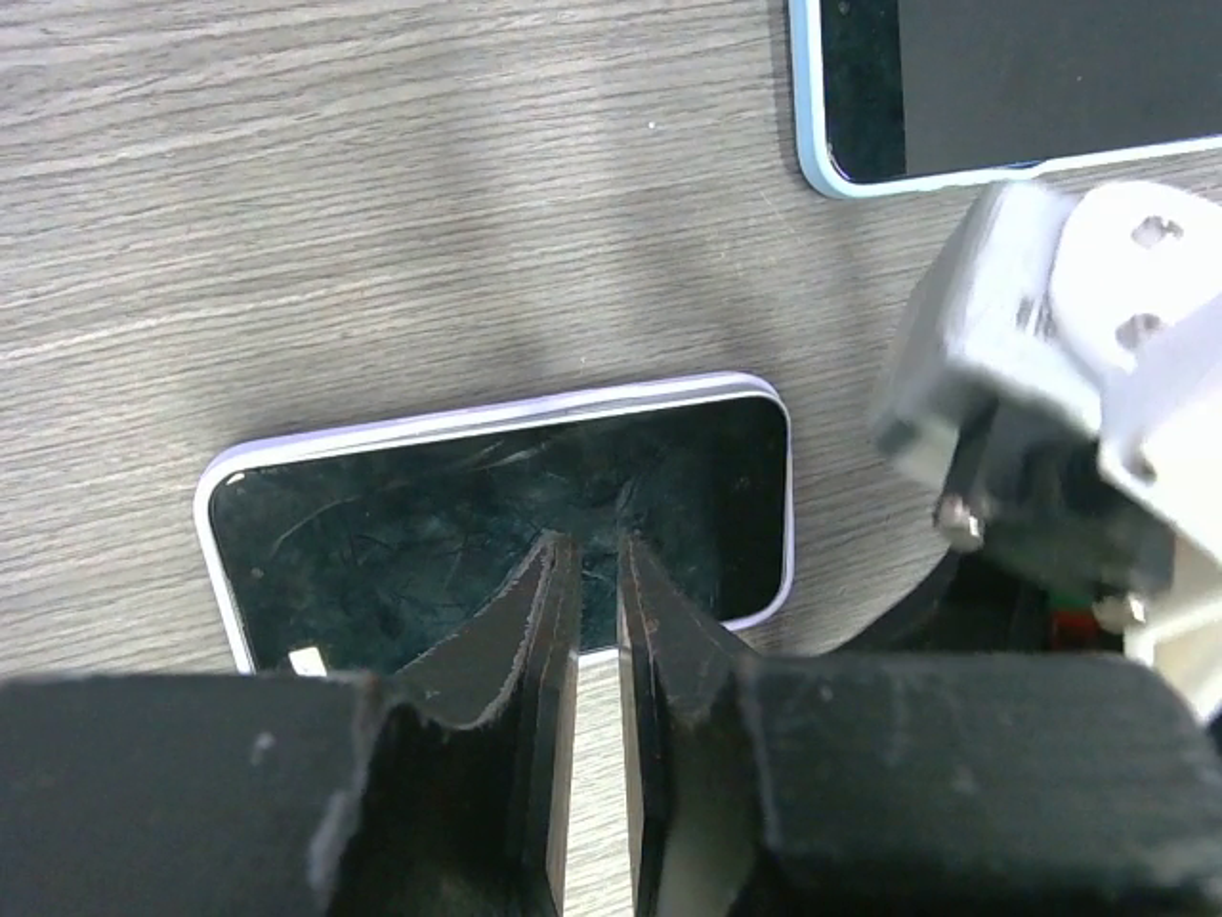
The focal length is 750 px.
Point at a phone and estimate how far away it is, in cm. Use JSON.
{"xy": [354, 543], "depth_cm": 18.6}
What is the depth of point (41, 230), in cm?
16.2
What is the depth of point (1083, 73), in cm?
20.2
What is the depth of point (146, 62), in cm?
15.9
